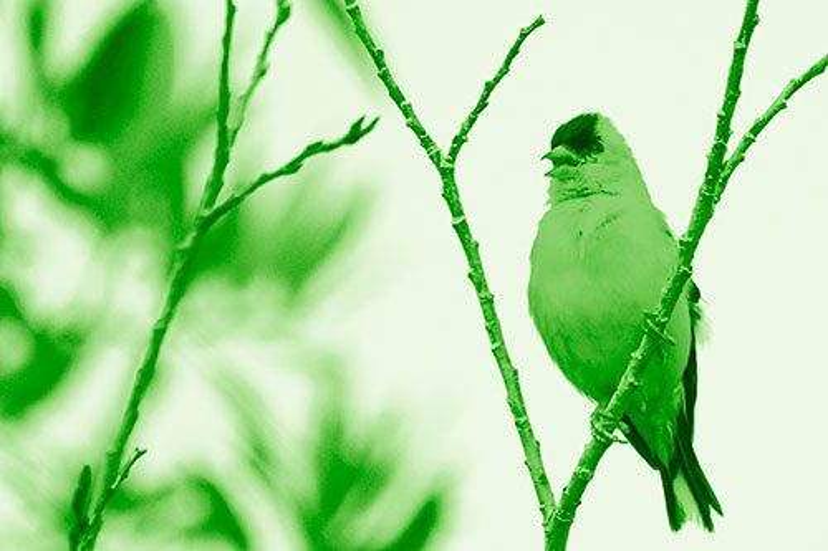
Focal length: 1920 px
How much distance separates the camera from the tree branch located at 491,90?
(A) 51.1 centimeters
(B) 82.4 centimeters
A

